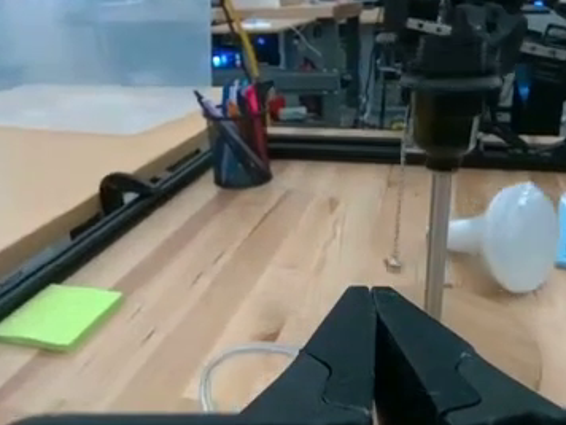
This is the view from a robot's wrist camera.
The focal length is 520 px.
Question: Need the camera-distance difference: pixel column 8, row 50 minus pixel column 150, row 390. Answer in cm. Number only.
Answer: 56.5

Question: Note to self: check how much farther pixel column 515, row 74 is from the camera than pixel column 134, row 400. Answer in cm. Number only.
Answer: 20.7

Question: Please tell me the depth of pixel column 115, row 226 as seen from the camera. Answer in cm. Number only.
Answer: 57.4

Question: How far into the scene is pixel column 468, row 384, counting from the camera? Answer in cm. Number only.
Answer: 6.3

Question: Report the depth value at pixel column 325, row 129. Answer in cm. Number only.
Answer: 91.0

Question: how far apart pixel column 150, row 390 and pixel column 325, row 129
Answer in cm. Number only.
Answer: 63.8

